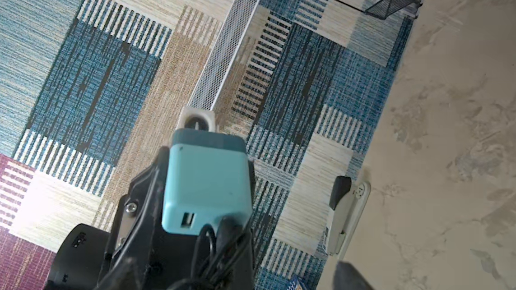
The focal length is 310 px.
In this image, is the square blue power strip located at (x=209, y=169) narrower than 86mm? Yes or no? Yes.
